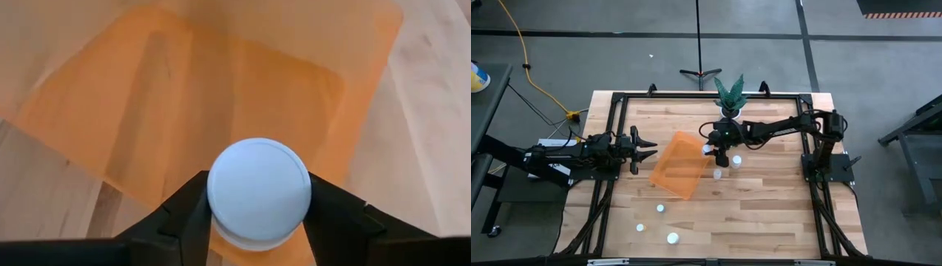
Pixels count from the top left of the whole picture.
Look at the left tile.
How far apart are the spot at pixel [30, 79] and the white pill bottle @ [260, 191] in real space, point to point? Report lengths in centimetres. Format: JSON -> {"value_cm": 23.1}
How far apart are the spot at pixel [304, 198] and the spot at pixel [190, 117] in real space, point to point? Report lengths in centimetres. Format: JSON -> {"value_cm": 13.5}
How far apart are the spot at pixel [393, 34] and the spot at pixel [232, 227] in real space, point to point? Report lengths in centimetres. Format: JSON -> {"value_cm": 15.1}
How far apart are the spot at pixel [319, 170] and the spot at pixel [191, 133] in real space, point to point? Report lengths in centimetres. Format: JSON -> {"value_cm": 9.6}
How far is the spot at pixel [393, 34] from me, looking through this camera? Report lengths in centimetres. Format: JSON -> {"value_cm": 16.1}
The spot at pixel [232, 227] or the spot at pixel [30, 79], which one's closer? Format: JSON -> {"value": "spot at pixel [232, 227]"}
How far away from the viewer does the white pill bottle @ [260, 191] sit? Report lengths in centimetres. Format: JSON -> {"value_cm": 9.2}
